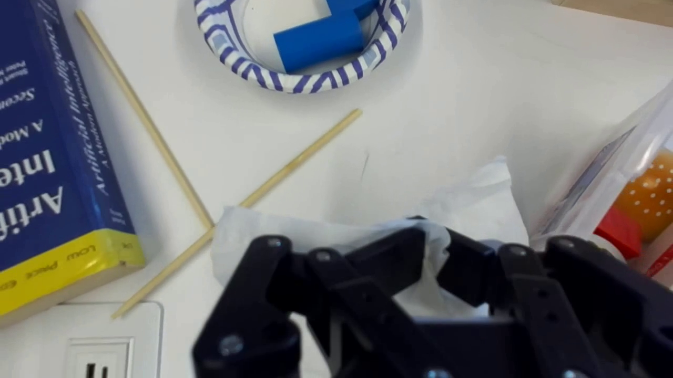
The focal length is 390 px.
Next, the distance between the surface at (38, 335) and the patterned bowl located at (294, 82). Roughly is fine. ~24 centimetres
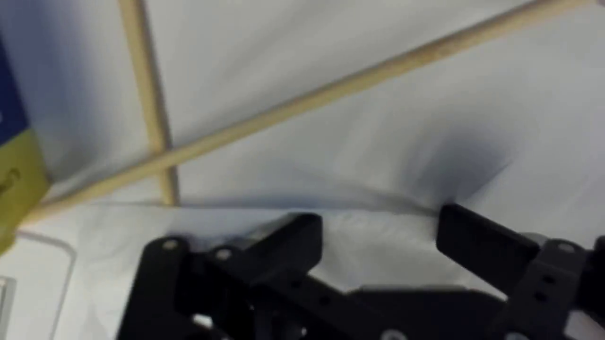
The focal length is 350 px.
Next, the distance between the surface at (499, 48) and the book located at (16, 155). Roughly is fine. ~16 centimetres
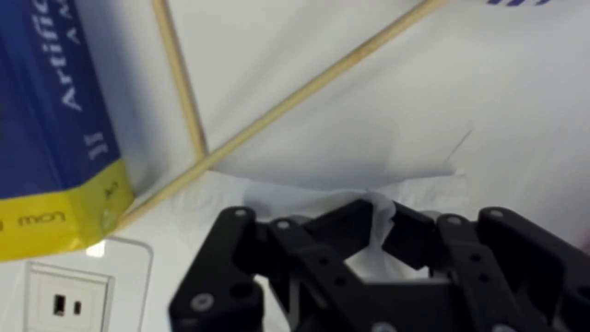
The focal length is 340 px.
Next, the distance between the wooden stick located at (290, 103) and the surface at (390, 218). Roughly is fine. ~7 centimetres
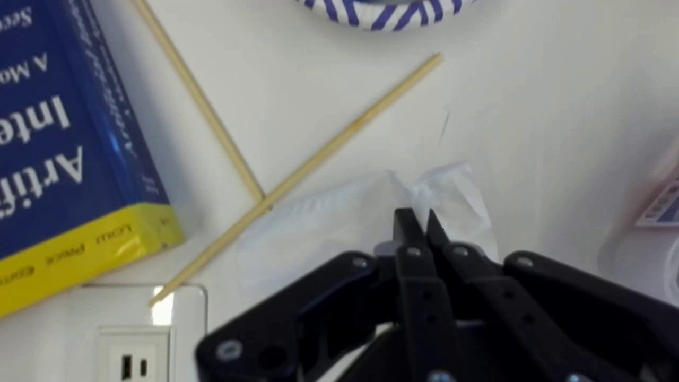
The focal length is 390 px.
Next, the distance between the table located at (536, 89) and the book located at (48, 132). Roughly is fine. ~27 centimetres
